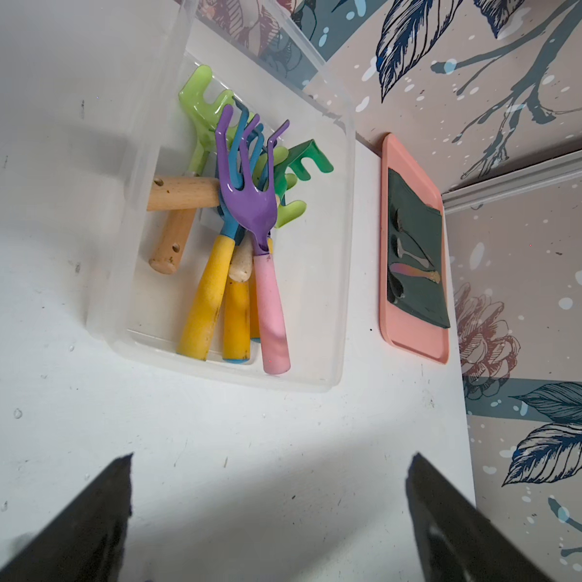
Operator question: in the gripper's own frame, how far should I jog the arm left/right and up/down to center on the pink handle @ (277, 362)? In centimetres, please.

Right 0.6 cm and down 9.4 cm.

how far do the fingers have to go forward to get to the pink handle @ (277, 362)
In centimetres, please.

15.9 cm.

